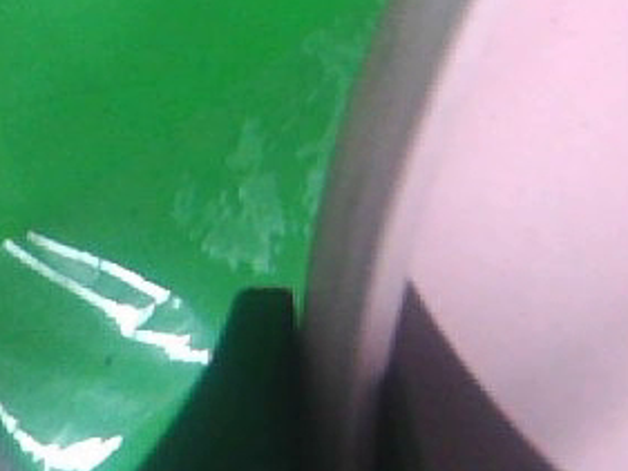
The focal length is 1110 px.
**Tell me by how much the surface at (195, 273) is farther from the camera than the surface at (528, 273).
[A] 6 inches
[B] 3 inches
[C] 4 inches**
C

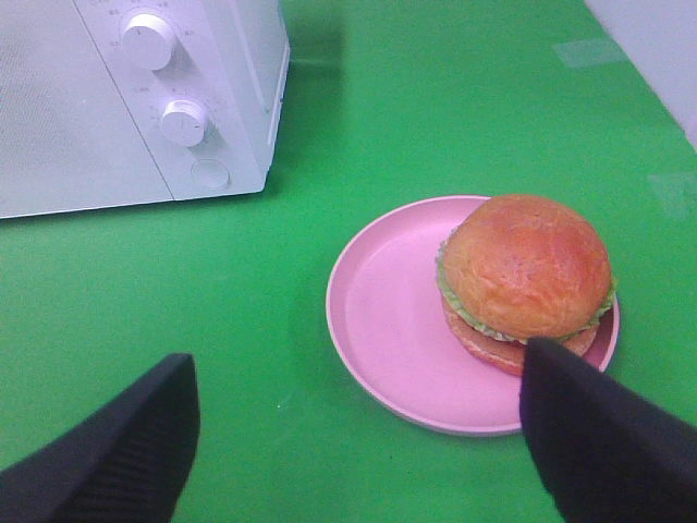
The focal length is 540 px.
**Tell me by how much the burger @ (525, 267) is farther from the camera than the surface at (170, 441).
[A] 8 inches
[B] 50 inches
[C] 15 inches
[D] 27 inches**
A

